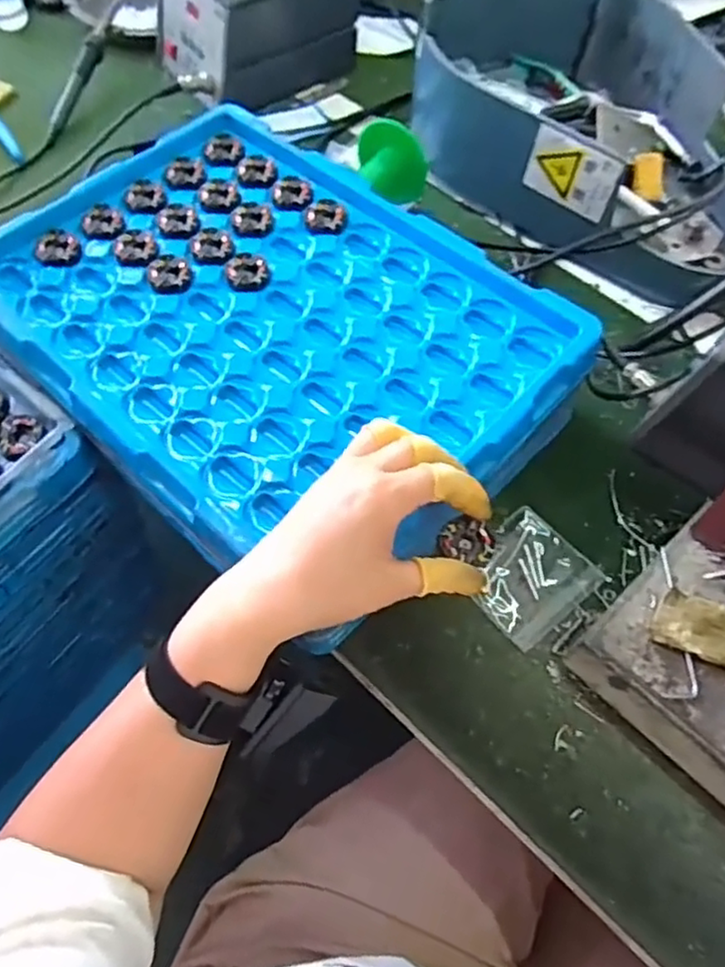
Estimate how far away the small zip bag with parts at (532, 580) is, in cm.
43.9
